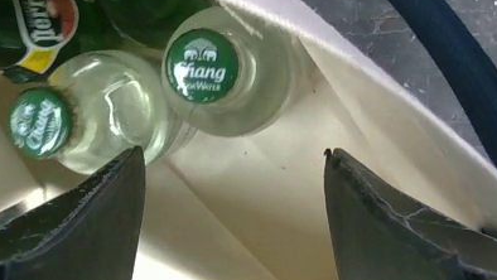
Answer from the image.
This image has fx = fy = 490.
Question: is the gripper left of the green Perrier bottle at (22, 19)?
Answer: No.

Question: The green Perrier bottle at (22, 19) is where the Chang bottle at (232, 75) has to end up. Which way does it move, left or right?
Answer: left

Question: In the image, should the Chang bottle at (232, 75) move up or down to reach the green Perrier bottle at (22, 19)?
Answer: up

